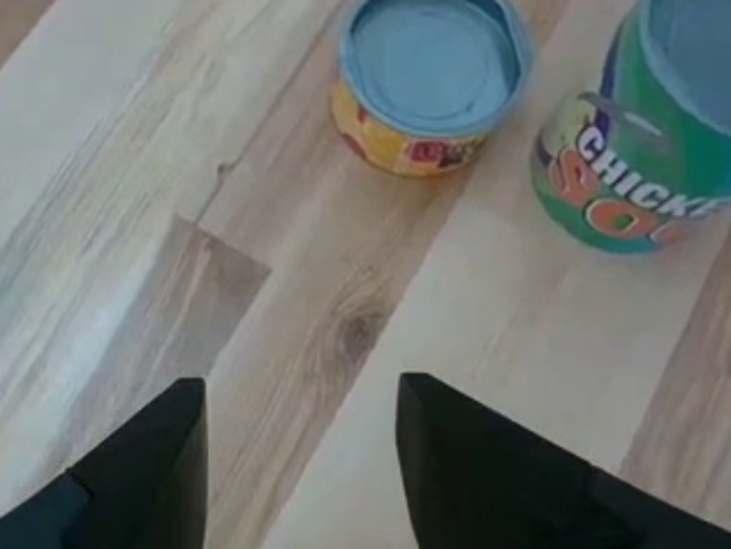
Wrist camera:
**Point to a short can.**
(433, 75)

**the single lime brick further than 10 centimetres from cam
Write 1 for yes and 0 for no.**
not found

